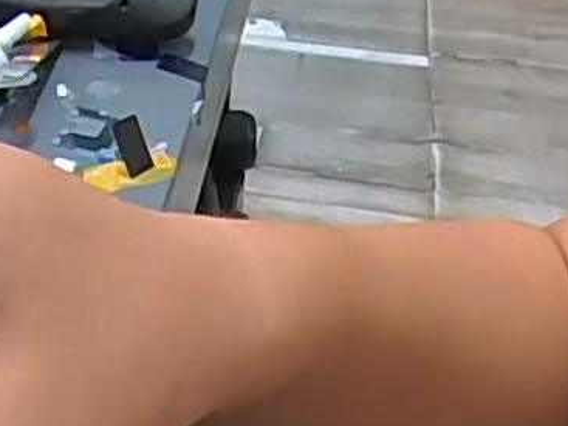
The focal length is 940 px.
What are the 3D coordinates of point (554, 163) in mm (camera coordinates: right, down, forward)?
(447, -90, 1753)

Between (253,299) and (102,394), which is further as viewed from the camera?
(253,299)

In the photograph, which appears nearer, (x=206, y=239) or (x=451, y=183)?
(x=206, y=239)

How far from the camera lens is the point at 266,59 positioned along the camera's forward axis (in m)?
2.01

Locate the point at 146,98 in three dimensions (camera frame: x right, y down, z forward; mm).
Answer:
(-65, -54, 445)

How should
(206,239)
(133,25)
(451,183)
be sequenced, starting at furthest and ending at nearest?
1. (451,183)
2. (133,25)
3. (206,239)

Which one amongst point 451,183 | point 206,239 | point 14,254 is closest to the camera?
point 14,254

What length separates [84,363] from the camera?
0.15 meters

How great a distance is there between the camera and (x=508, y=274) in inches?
13.55

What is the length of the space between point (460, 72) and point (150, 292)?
1.90 meters

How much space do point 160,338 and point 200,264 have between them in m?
0.03

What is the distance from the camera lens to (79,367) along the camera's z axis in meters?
0.15

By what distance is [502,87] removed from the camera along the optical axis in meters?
1.97

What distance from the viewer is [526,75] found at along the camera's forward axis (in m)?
2.01

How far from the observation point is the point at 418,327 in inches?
11.08

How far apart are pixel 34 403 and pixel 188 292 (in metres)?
0.04

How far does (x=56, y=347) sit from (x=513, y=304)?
0.22 m

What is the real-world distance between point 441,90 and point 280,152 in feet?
1.28

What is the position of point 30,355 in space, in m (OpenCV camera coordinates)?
(-0.040, 0.023, 0.146)

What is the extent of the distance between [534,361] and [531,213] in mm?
1357

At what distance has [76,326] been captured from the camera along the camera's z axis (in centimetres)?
15.3

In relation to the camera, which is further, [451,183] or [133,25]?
[451,183]

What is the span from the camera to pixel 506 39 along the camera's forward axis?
2.13 m
